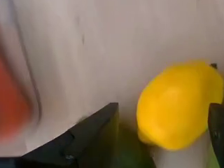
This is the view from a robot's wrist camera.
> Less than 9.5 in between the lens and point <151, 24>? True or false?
true
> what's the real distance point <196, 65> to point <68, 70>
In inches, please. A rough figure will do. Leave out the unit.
4
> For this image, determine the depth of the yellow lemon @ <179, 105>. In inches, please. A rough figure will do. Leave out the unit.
5
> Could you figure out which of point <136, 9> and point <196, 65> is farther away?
point <136, 9>
